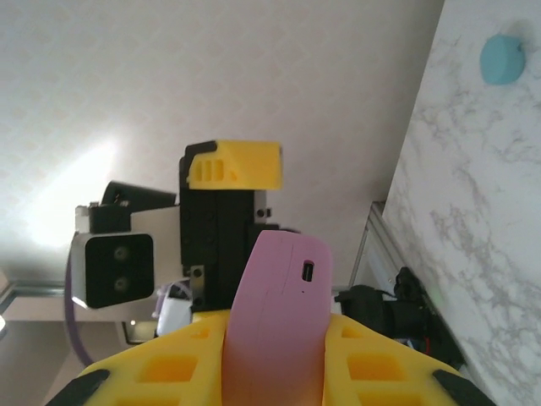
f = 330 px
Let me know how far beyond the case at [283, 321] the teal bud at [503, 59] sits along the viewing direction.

29.9 cm.

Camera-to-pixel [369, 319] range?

51.1 cm.

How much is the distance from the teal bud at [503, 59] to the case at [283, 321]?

44.3 cm.

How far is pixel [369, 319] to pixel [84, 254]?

44.3 cm.

